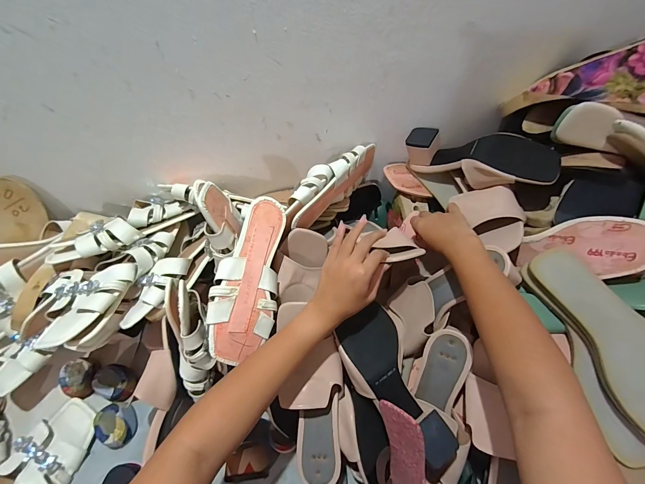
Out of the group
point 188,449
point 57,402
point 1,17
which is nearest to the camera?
point 188,449

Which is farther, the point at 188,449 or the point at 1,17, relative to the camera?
the point at 1,17

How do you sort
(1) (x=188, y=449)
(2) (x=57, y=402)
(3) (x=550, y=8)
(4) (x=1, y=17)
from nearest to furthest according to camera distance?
(1) (x=188, y=449) → (4) (x=1, y=17) → (3) (x=550, y=8) → (2) (x=57, y=402)

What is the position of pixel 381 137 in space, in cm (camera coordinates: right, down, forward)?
(11.0, -19.4, 57.5)

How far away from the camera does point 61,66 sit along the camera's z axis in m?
0.392

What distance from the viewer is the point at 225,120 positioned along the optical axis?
491mm

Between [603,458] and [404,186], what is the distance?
17.62 inches

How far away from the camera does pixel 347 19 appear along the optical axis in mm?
403

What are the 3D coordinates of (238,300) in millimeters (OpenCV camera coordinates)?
(-112, 78, 411)

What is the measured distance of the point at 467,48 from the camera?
1.543ft

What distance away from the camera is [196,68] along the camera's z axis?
1.371 ft

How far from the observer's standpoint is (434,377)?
416 millimetres

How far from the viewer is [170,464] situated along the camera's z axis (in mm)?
268

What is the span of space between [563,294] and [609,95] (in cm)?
27.8

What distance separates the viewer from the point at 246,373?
0.335m

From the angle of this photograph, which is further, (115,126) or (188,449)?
(115,126)

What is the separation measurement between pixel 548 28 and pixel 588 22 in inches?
2.18

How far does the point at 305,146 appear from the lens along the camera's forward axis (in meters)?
0.562

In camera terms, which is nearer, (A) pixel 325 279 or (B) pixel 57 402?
(A) pixel 325 279

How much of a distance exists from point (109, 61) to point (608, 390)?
718 mm

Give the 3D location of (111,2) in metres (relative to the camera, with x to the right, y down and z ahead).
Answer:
(-0.241, -0.274, 0.353)

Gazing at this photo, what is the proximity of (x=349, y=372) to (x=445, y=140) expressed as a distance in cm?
45.9

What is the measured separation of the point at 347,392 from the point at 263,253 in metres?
0.230
